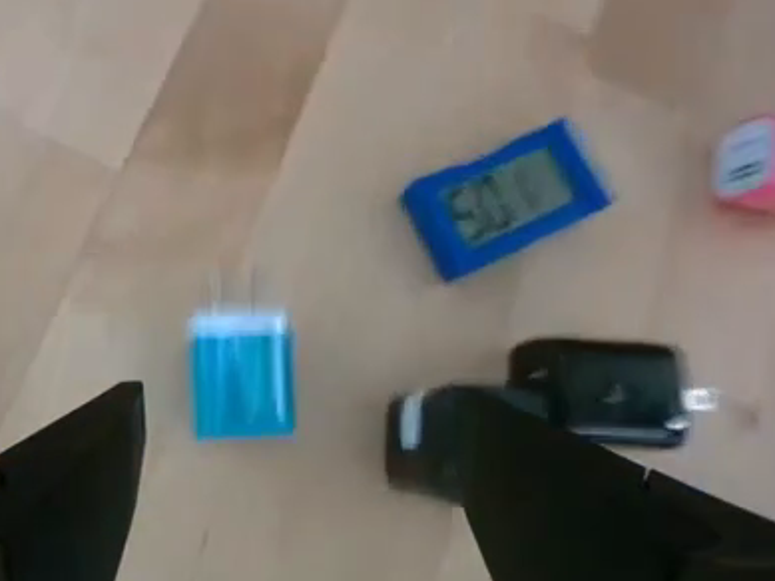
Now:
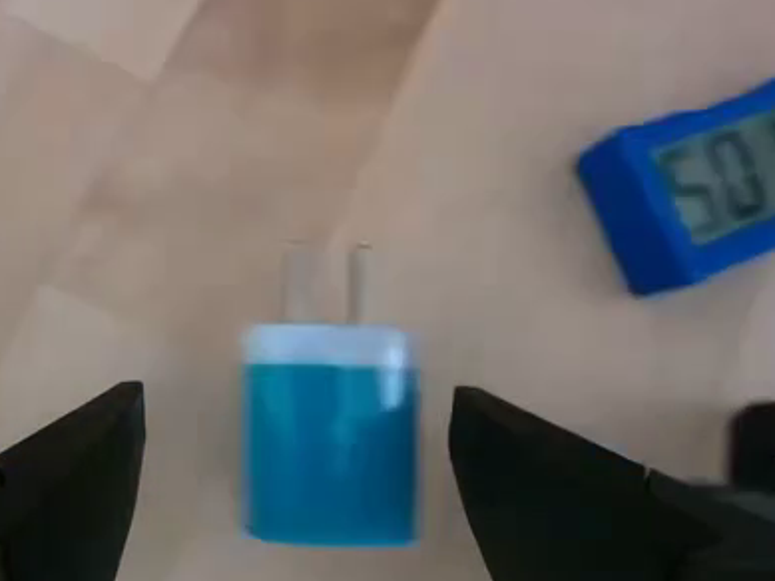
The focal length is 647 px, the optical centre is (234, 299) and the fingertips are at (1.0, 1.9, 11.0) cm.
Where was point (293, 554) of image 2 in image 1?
[222, 449]
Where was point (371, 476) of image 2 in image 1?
[267, 397]
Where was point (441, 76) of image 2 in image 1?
[310, 149]
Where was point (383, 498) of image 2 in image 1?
[275, 409]
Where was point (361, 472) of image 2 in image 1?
[261, 396]
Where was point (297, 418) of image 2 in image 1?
[221, 369]
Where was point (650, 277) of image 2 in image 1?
[447, 271]
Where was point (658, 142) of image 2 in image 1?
[444, 186]
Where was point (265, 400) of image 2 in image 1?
[201, 360]
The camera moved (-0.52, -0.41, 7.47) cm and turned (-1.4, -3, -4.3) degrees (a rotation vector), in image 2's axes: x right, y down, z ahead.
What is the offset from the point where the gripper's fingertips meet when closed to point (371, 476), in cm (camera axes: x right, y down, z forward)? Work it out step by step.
Same point in image 1: (267, 397)
Lens distortion: small
Corrected for the turn = (267, 397) rotated by (1.4, 3, 4.3) degrees = (294, 385)
Parallax in y = 385 − 476 = -91 px
Pixels from centre = 385 − 299 = 86 px
Depth = (focal length × move down − pixels from centre × move ahead) / parallax = (647 × (-0.41) − 86 × 7.47) / (-91) = (-265.27 − 642.42) / (-91) = -907.69 / (-91) = 10.0 cm
Right of the camera = (x − centre x) × depth / focal length = (371 − 234) × 10.0 / 647 = 2.1 cm
Down from the camera = (y − centre y) × depth / focal length = (476 − 299) × 10.0 / 647 = 2.7 cm
Offset = (right, down, depth) − fingertips = (2.1, 2.7, 10.0) − (1.0, 1.9, 11.0) = (1.1, 0.8, -1.0) cm
Between the fingers? yes
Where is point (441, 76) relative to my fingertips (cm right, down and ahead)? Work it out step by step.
Same point in image 1: (310, 149)
Lens distortion: small
Corrected for the turn = (310, 149) rotated by (1.4, 3, 4.3) degrees = (357, 138)
Parallax in x = 357 − 441 = -84 px
Pixels from centre = 357 − 234 = 123 px
Depth = (focal length × move right − pixels from centre × move ahead) / parallax = (647 × (-0.52) − 123 × 7.47) / (-84) = (-336.44 − 918.81) / (-84) = -1255.25 / (-84) = 14.9 cm
Right of the camera = (x − centre x) × depth / focal length = (441 − 234) × 14.9 / 647 = 4.8 cm
Down from the camera = (y − centre y) × depth / focal length = (76 − 299) × 14.9 / 647 = -5.1 cm
Offset = (right, down, depth) − fingertips = (4.8, -5.1, 14.9) − (1.0, 1.9, 11.0) = (3.8, -7.0, 3.9) cm
Between the fingers? no
